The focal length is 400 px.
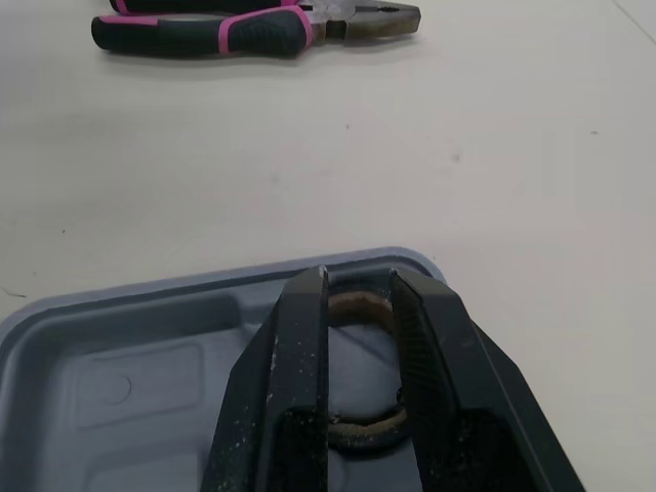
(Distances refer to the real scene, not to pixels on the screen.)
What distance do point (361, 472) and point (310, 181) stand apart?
0.331 feet

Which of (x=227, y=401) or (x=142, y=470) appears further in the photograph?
(x=142, y=470)

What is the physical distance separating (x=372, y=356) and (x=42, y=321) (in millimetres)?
89

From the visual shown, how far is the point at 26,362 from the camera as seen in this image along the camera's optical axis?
0.10 metres

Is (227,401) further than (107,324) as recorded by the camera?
No

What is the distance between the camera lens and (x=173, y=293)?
0.366ft

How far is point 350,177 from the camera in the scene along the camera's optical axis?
0.521 ft

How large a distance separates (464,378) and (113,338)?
95 mm

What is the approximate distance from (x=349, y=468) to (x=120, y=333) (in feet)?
0.23

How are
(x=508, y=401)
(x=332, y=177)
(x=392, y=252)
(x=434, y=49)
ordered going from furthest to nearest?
(x=434, y=49)
(x=332, y=177)
(x=392, y=252)
(x=508, y=401)

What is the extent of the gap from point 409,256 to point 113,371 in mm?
90

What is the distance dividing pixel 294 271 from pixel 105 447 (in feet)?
0.21

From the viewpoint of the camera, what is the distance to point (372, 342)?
116 mm

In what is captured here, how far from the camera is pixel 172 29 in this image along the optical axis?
7.00 inches

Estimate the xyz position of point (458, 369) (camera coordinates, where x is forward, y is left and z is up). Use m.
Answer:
(0.063, -0.020, -0.019)

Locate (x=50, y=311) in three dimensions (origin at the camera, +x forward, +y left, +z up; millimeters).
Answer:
(105, 73, -16)

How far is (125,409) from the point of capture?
4.14 inches

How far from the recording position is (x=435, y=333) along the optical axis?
0.07m

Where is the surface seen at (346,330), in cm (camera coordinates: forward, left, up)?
(11.7, -0.5, -2.3)

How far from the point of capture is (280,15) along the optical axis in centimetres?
18.0

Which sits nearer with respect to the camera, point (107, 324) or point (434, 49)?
point (107, 324)

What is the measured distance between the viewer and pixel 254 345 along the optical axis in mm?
71

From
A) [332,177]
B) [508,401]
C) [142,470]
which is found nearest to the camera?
[508,401]
